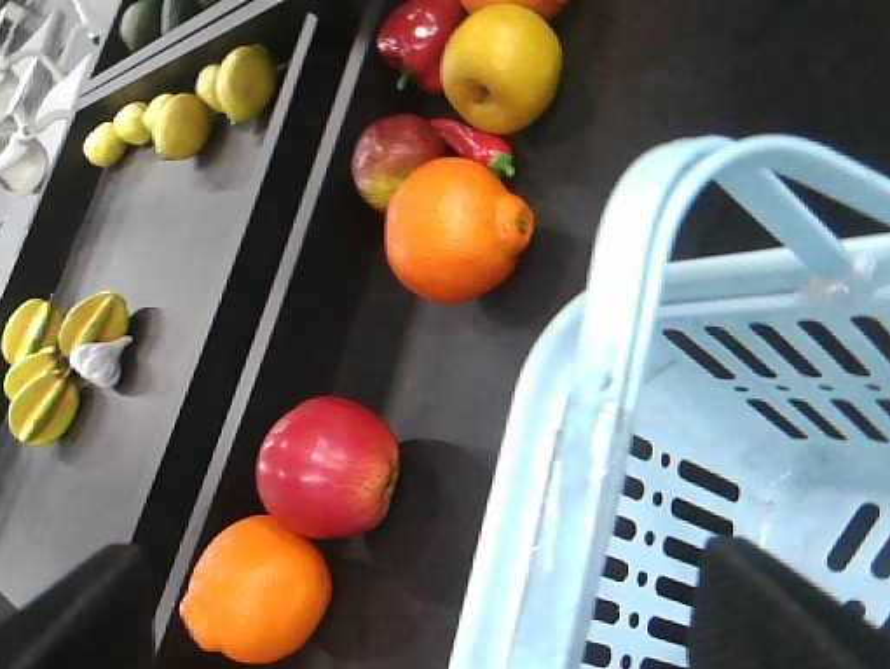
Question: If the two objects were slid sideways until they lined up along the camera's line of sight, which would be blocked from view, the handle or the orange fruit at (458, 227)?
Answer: the orange fruit

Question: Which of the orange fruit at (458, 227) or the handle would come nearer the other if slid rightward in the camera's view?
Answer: the orange fruit

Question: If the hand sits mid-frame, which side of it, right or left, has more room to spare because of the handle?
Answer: left

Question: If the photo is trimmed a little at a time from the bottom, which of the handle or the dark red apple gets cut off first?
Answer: the dark red apple

